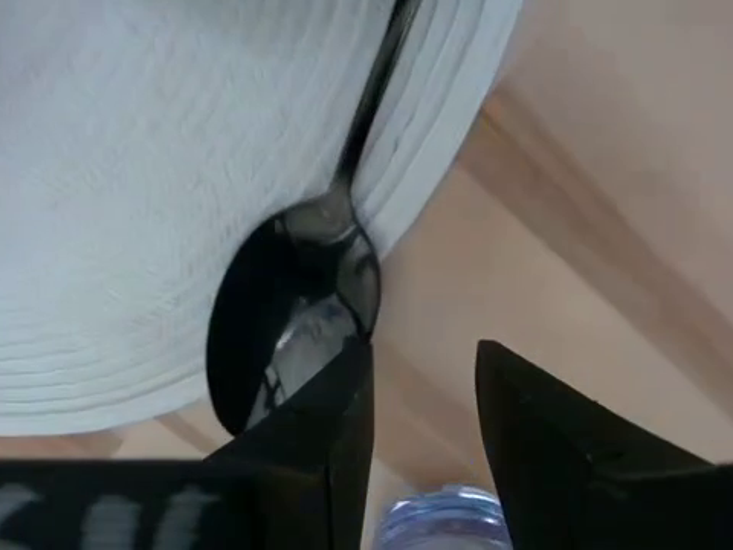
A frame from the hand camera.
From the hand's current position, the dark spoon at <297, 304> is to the left.
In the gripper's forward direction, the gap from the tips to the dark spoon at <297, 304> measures 2.7 centimeters.
